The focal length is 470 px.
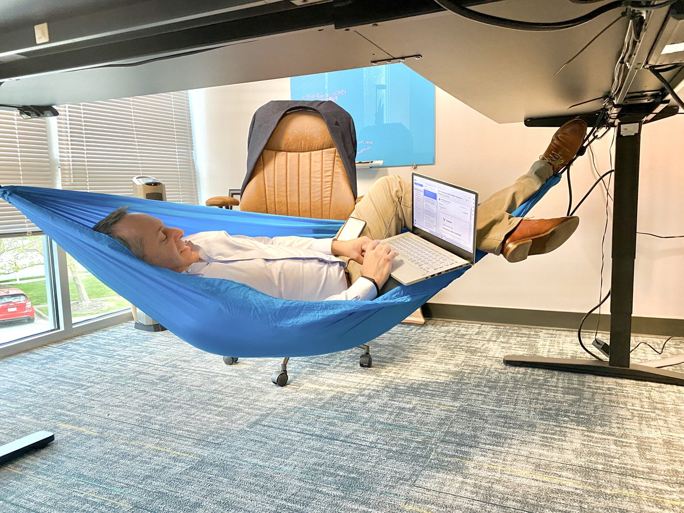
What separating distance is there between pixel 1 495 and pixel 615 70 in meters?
2.02

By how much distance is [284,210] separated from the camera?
2.46m

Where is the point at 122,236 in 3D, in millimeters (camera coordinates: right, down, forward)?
(-598, -54, 1289)

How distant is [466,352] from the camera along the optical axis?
2316 mm

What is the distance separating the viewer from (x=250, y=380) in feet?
6.85

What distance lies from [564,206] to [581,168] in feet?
0.69

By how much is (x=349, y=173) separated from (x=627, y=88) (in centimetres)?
127

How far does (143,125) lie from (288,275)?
2.39 metres

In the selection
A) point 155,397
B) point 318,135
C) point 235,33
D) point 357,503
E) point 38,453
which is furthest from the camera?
point 318,135

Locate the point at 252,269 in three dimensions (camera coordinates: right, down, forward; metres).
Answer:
(-0.26, 0.04, 1.36)

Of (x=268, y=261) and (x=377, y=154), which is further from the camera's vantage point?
(x=377, y=154)

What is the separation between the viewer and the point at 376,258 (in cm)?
141

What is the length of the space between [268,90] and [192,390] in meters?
2.13

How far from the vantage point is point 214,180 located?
3.55m

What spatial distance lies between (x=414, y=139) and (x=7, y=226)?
2.28 metres

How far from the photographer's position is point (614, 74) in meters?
1.23

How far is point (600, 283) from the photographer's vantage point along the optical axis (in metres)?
2.53

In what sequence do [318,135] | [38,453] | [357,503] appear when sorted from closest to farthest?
[357,503] < [38,453] < [318,135]

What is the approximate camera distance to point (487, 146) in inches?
105

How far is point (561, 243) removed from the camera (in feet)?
5.16

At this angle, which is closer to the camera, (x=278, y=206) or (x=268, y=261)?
(x=268, y=261)

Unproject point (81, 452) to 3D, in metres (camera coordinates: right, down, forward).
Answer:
(-0.86, 0.64, 1.56)

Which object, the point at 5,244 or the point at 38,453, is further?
the point at 5,244
